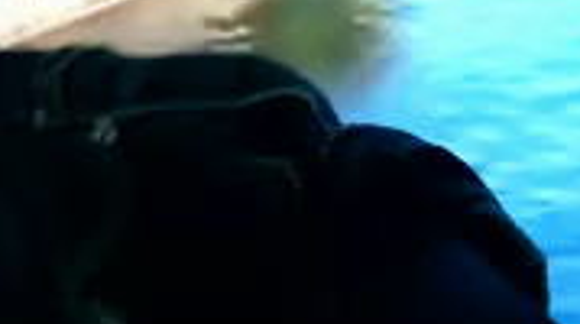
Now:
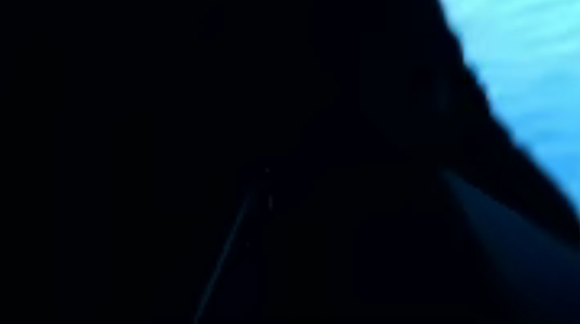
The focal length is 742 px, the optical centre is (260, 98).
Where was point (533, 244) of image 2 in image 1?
on the gripper
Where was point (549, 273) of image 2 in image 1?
on the gripper
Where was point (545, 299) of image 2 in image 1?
on the gripper
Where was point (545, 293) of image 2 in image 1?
on the gripper
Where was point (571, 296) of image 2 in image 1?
on the gripper
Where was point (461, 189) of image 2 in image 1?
on the gripper
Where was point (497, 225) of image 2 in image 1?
on the gripper
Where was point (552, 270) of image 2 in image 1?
on the gripper
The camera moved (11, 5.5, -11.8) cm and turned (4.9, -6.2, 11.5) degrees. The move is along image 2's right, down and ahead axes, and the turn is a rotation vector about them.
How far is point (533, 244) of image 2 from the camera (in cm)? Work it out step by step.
Match in image 1: it moves with the camera, so can't triangulate
Estimated depth ~ 12.4 cm
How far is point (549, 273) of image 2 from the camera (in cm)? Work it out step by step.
Match in image 1: it moves with the camera, so can't triangulate
Estimated depth ~ 11.4 cm
